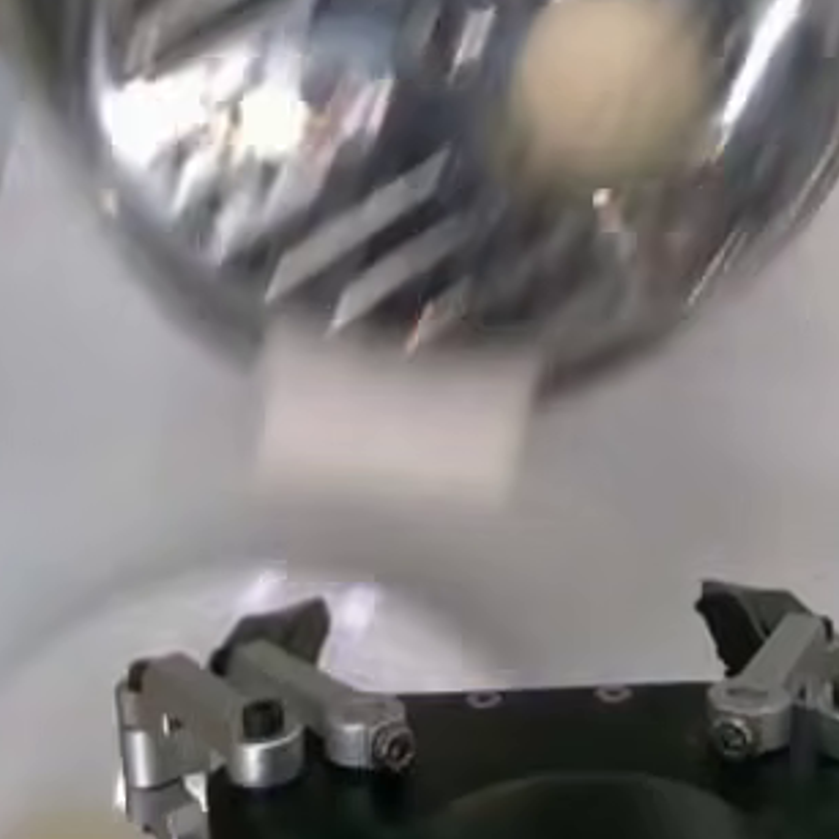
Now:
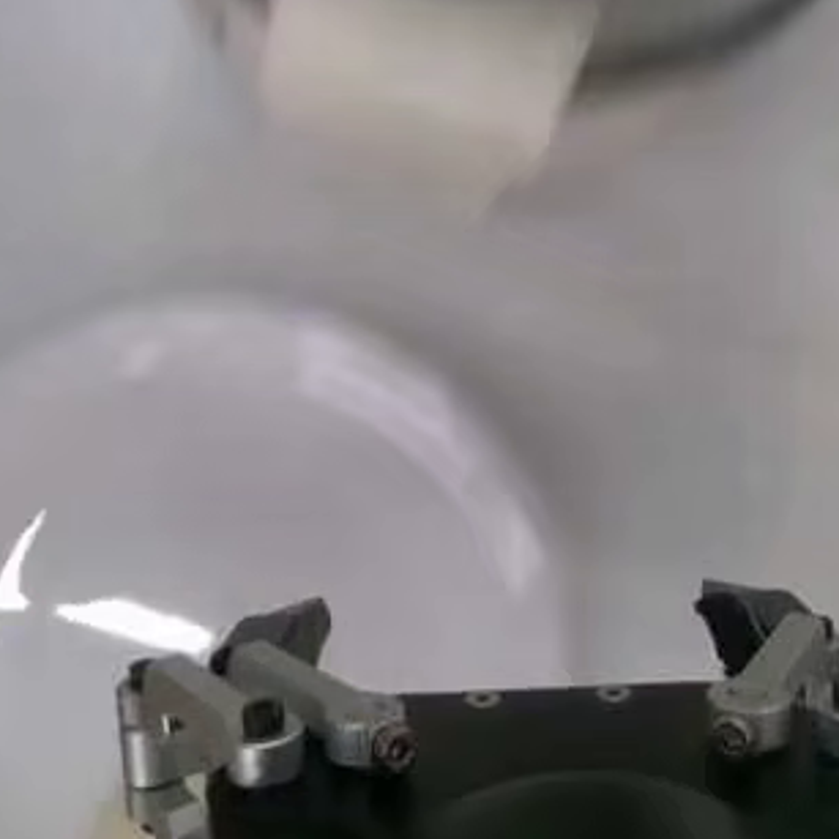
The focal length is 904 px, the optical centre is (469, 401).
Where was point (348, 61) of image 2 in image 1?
[323, 417]
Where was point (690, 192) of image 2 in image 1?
[643, 400]
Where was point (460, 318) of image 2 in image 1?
[445, 544]
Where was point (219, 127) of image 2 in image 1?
[209, 395]
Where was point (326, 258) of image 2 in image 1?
[316, 503]
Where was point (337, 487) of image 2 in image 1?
hidden
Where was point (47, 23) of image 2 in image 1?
[48, 320]
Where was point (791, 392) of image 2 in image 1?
[759, 573]
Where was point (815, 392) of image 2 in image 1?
[782, 570]
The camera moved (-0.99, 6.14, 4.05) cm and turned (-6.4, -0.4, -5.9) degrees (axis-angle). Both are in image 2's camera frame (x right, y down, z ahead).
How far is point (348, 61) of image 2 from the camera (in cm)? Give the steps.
Match in image 1: (323, 417)
Lens distortion: small
With the camera's turn undone = (323, 417) rotated by (6.4, 0.4, 5.9) degrees = (333, 301)
Parallax in y = 301 - 61 = 240 px
Pixels from centre = 301 - 401 = -100 px
Depth = (focal length · move down - pixels from centre · move ahead) / parallax = (904 · 6.14 - (-100) · 4.05) / 240 = (5550.56 - (-405)) / 240 = 5955.56 / 240 = 24.8 cm
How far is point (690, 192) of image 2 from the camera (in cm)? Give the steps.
Match in image 1: (643, 400)
Lens distortion: small
With the camera's turn undone = (643, 400) rotated by (6.4, 0.4, 5.9) degrees = (655, 317)
Parallax in y = 317 - 192 = 125 px
Pixels from centre = 317 - 401 = -84 px
Depth = (focal length · move down - pixels from centre · move ahead) / parallax = (904 · 6.14 - (-84) · 4.05) / 125 = (5550.56 - (-340.2)) / 125 = 5890.76 / 125 = 47.1 cm
